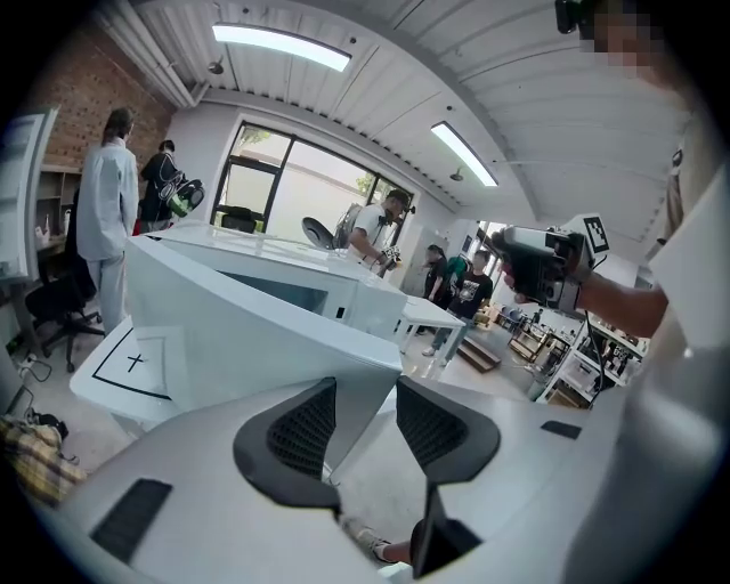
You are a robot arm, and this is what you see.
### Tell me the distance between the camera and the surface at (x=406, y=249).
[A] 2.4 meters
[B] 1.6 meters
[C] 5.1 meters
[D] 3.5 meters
D

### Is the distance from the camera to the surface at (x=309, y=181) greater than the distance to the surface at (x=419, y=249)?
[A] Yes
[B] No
B

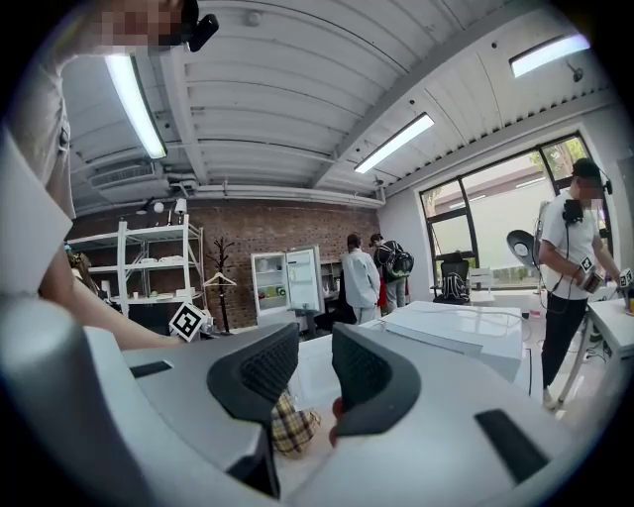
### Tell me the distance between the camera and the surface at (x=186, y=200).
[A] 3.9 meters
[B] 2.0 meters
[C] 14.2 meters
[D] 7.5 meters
B

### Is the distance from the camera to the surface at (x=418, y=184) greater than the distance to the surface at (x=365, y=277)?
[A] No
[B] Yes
B

